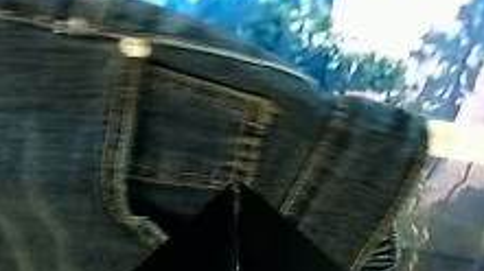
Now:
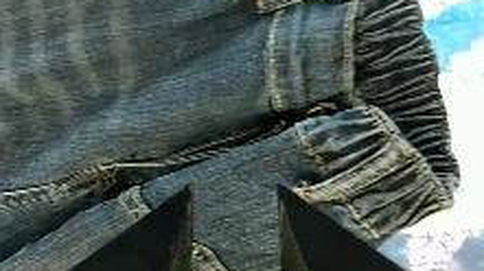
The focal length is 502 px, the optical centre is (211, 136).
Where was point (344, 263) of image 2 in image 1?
on the gripper
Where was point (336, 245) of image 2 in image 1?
on the gripper
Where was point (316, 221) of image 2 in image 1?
on the gripper
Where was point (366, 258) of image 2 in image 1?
on the gripper
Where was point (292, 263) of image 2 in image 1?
on the gripper
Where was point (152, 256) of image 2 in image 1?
on the gripper
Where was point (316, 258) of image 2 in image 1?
on the gripper
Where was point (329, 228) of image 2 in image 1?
on the gripper
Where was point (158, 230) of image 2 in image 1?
on the gripper
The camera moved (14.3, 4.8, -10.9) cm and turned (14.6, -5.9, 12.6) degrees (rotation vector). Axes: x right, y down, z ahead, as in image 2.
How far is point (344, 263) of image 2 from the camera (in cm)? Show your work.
In image 1: it moves with the camera, so can't triangulate
Estimated depth: about 11.3 cm
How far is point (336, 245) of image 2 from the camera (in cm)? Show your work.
In image 1: it moves with the camera, so can't triangulate
Estimated depth: about 12.2 cm
